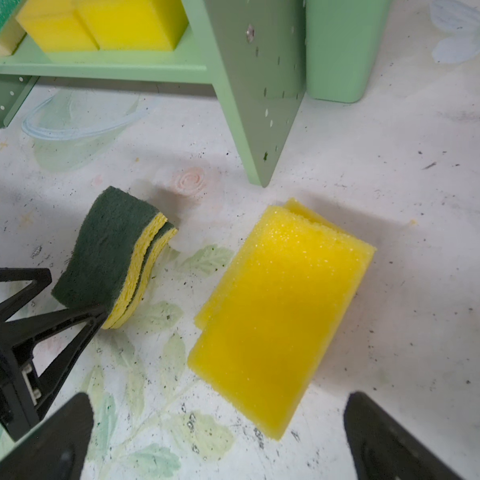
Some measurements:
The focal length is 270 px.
Question: What planar move lines the claw up with the yellow sponge at (126, 24), no forward motion?
A) left: 6 centimeters, then down: 13 centimeters
B) right: 6 centimeters, then up: 13 centimeters
C) right: 6 centimeters, then down: 13 centimeters
D) left: 6 centimeters, then up: 13 centimeters
Answer: D) left: 6 centimeters, then up: 13 centimeters

Question: In the direction the fingers point, how far is the yellow sponge at (126, 24) ahead of the jaws?
A) 8 centimeters
B) 15 centimeters
C) 31 centimeters
Answer: B) 15 centimeters

